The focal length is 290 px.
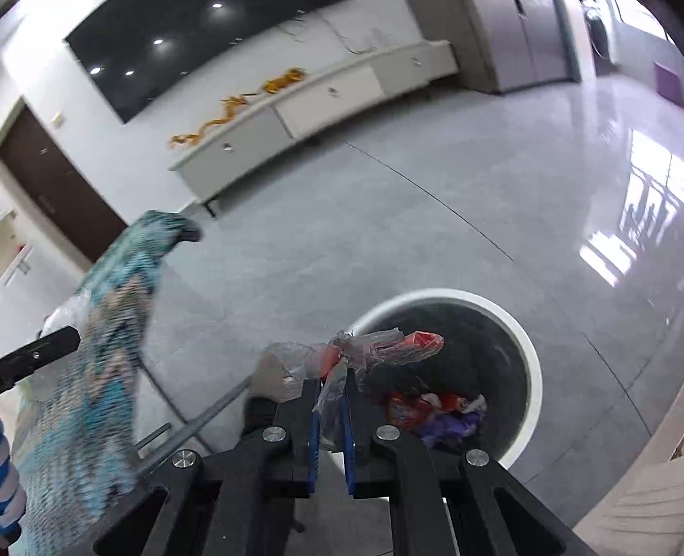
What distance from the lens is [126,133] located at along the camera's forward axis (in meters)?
1.243

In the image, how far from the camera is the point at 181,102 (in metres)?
1.287

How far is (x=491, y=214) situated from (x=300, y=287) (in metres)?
0.620

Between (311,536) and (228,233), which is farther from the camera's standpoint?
(228,233)

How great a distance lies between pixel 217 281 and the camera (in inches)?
42.75

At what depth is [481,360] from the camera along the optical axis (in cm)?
36.1

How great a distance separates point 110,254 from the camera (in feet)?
1.312

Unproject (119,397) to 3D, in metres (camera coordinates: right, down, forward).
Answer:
(-0.175, 0.090, 0.164)

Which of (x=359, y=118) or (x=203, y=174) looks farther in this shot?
(x=359, y=118)

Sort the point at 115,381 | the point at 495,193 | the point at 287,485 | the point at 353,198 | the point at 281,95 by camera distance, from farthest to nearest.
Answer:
the point at 281,95 → the point at 353,198 → the point at 495,193 → the point at 115,381 → the point at 287,485

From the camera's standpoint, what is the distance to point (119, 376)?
178 millimetres

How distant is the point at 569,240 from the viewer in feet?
1.966

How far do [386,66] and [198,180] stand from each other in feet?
4.096

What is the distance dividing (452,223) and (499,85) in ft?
4.113

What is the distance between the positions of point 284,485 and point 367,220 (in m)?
0.925

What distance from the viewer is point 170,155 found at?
1.461m

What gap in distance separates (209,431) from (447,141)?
1403 millimetres

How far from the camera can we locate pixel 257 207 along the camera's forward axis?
4.503ft

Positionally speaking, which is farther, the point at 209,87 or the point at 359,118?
the point at 359,118

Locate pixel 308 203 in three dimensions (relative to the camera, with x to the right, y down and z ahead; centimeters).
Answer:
(-14.0, -31.7, 118.7)

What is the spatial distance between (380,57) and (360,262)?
51.63 inches

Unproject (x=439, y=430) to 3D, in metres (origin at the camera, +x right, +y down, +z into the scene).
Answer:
(0.156, 0.235, 0.390)

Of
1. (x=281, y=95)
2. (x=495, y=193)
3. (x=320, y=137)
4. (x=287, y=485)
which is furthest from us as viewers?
(x=320, y=137)
